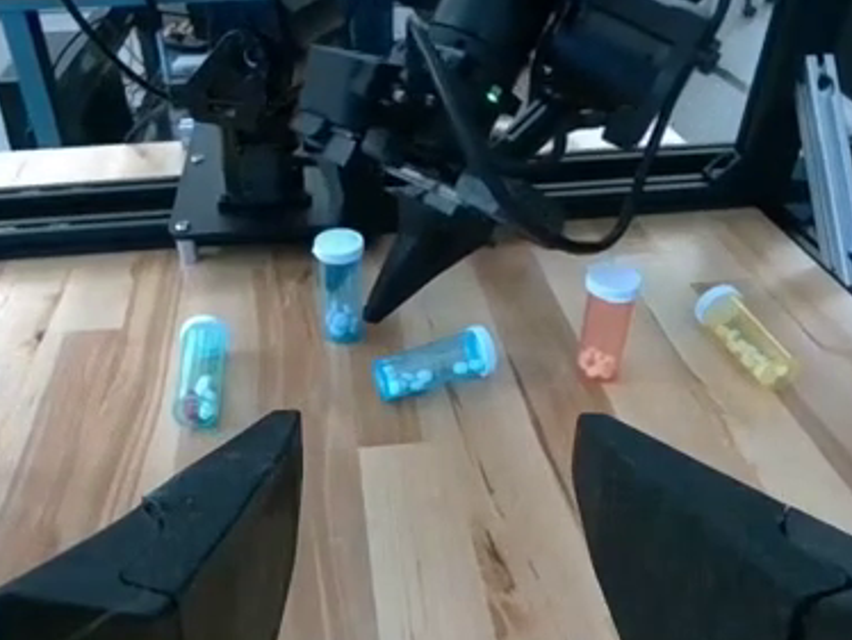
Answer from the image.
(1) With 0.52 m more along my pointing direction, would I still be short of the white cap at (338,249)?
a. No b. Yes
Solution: a.
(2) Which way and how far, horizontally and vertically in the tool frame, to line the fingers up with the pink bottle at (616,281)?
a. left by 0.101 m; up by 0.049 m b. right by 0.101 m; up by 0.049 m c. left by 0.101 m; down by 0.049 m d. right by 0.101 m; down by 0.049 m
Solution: d.
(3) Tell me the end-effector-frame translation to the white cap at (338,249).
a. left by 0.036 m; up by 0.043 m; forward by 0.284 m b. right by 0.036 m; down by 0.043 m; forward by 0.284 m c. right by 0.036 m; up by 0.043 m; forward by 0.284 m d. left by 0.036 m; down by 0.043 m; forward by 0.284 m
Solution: d.
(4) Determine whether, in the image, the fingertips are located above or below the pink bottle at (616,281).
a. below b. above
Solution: a.
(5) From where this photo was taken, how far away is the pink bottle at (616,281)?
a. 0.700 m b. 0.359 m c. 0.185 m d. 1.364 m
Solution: b.
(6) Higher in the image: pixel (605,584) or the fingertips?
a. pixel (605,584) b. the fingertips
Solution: b.
